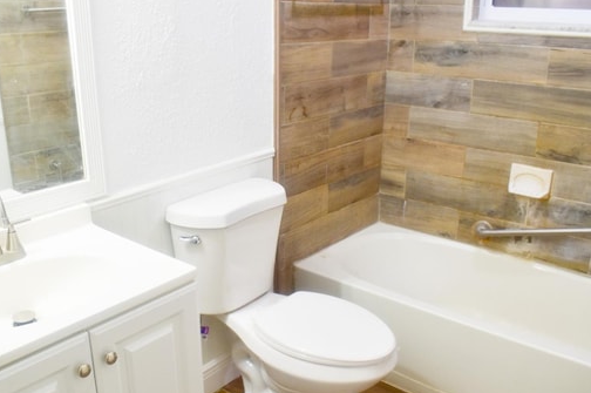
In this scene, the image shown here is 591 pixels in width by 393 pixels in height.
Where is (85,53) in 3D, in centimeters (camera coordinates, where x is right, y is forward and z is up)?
(-57, 162, 39)

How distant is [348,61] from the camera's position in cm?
253

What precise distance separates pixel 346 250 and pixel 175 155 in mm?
1046

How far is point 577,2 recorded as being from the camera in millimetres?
2373

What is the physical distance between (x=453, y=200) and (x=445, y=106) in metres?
0.43

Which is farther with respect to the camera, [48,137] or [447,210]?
[447,210]

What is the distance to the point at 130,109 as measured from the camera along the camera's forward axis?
70.1 inches

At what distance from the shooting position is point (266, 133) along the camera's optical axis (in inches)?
89.7

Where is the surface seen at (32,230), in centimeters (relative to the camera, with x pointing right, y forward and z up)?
(-71, 160, -9)

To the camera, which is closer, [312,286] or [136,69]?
[136,69]

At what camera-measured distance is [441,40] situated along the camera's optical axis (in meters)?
2.60

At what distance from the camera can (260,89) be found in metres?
2.21

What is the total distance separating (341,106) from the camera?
2559 millimetres

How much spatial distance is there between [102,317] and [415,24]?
1.94 m

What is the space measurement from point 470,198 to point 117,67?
5.48 ft

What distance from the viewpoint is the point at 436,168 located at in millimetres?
2773

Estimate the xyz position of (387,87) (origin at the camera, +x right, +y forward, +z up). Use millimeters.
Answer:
(426, 2823, 506)

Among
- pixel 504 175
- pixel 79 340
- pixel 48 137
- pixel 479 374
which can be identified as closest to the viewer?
pixel 79 340

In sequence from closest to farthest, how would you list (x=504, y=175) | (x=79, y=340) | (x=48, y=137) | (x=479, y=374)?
1. (x=79, y=340)
2. (x=48, y=137)
3. (x=479, y=374)
4. (x=504, y=175)

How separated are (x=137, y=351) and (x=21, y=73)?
0.79 metres

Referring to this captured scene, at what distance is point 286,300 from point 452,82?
1.23m

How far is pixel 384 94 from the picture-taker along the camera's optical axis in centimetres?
283

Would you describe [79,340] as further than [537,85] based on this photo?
No
